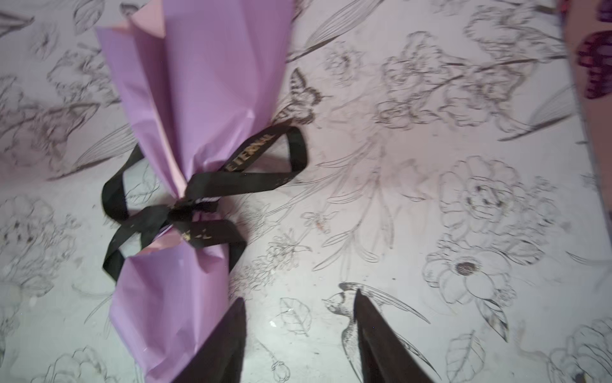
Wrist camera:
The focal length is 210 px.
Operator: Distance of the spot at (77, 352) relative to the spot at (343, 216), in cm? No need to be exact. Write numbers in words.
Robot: thirty-six centimetres
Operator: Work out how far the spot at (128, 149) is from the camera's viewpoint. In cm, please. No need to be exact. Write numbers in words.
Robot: thirty centimetres
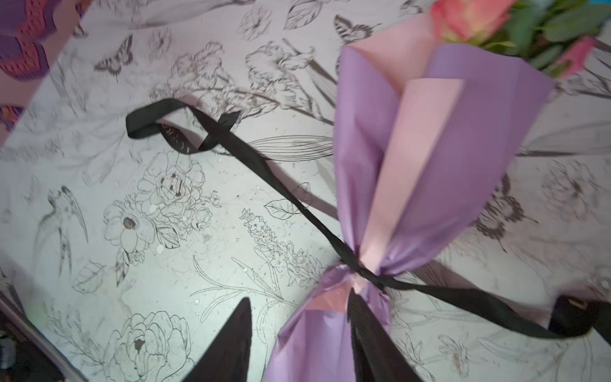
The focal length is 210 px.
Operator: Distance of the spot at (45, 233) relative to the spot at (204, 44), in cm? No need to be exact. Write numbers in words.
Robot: thirty-eight centimetres
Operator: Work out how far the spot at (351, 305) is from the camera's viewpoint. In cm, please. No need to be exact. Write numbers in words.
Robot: nine centimetres
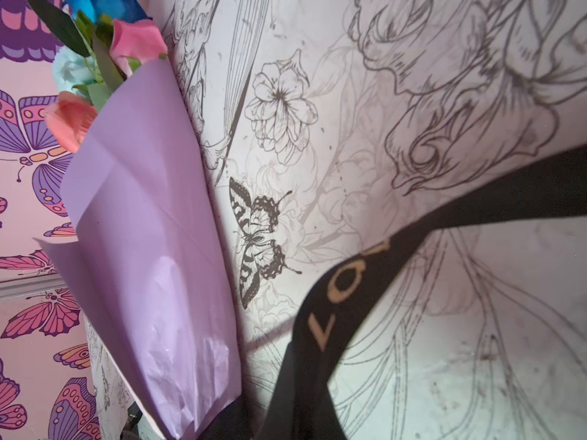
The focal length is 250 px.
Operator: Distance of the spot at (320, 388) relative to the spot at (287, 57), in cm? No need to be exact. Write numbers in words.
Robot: fifteen centimetres
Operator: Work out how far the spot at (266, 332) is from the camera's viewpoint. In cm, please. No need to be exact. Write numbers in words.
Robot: seventeen centimetres
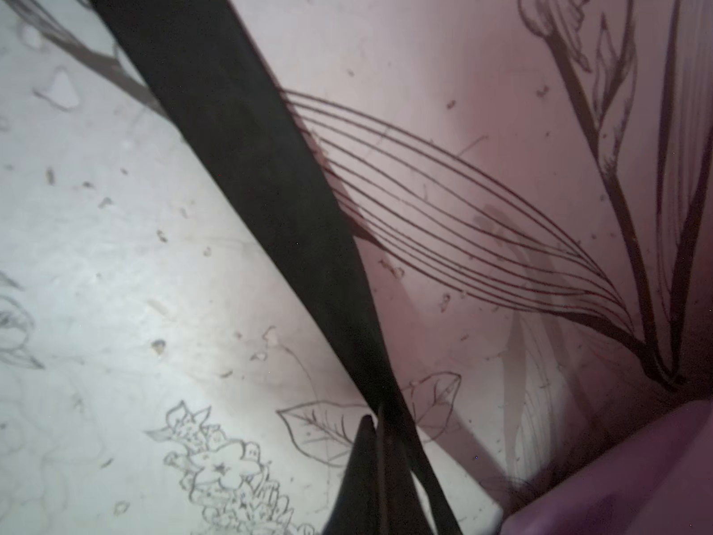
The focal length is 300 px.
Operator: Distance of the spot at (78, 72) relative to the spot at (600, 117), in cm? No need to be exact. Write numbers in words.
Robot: fourteen centimetres
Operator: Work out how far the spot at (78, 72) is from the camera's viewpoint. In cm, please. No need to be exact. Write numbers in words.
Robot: seven centimetres
